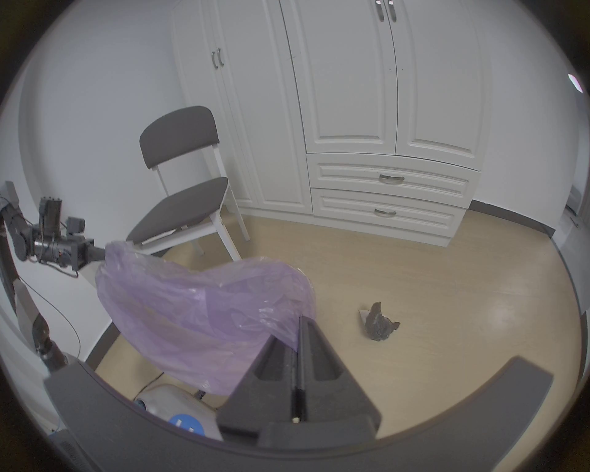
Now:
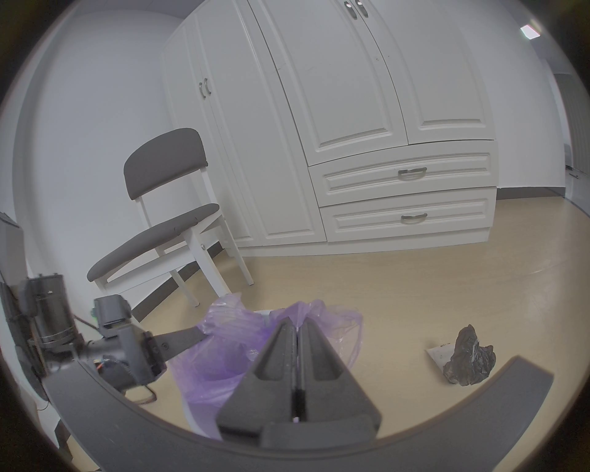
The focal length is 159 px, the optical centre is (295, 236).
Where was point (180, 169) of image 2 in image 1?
[194, 145]
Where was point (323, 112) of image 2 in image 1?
[327, 109]
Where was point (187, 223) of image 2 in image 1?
[213, 209]
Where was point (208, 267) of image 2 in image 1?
[225, 236]
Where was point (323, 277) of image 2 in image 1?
[304, 243]
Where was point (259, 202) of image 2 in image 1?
[260, 173]
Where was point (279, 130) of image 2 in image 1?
[286, 115]
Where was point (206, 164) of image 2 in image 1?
[217, 141]
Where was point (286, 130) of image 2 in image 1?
[292, 117]
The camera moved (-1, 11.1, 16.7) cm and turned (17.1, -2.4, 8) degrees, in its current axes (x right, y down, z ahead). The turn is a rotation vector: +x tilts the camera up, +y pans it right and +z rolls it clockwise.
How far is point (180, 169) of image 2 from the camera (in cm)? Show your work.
Match in image 1: (194, 145)
Lens distortion: too large to triangulate
Depth by eye: about 51.9 cm
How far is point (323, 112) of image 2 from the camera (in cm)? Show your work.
Match in image 1: (327, 109)
Lens distortion: too large to triangulate
Depth by eye: about 50.5 cm
